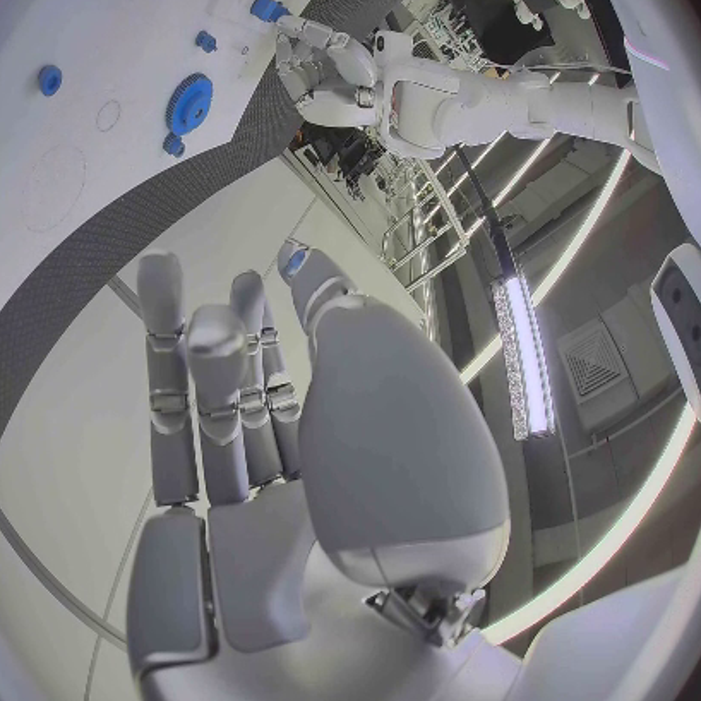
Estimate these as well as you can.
the spot at pixel (501, 256) compared to the spot at pixel (129, 449), nearer ... the spot at pixel (501, 256)
the spot at pixel (374, 283) compared to the spot at pixel (232, 120), nearer ... the spot at pixel (232, 120)
the spot at pixel (208, 257) compared to the spot at pixel (223, 167), nearer ... the spot at pixel (223, 167)
